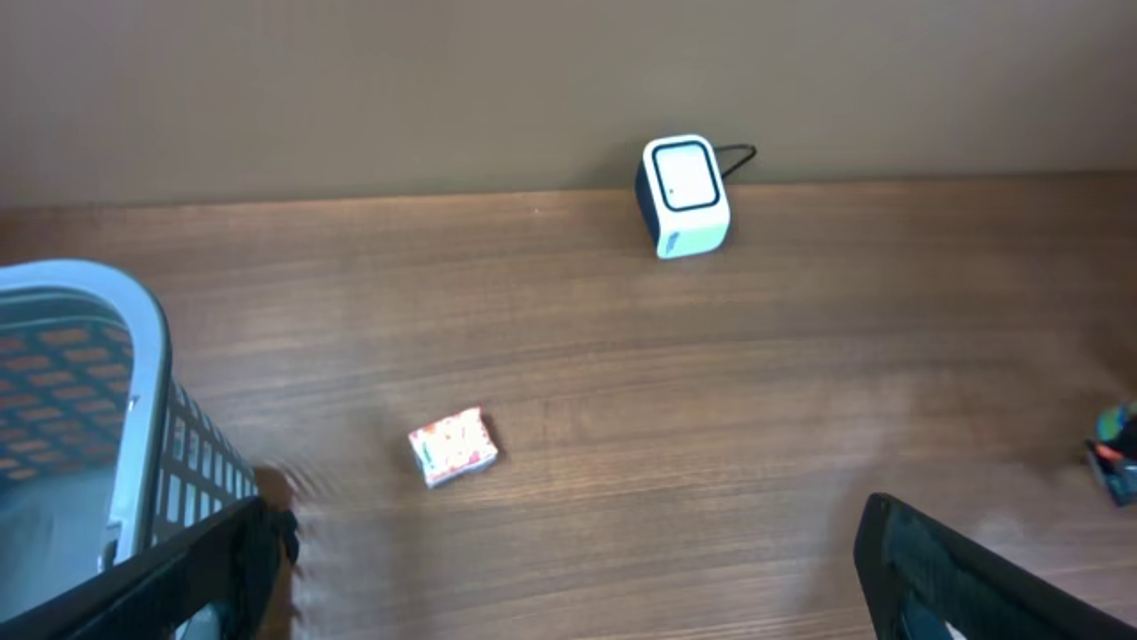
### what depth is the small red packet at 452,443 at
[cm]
54.1 cm.

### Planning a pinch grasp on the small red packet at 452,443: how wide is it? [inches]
2.6 in.

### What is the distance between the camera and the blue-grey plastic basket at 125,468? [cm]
27.3 cm.

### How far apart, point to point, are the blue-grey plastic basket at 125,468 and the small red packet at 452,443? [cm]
29.0 cm.

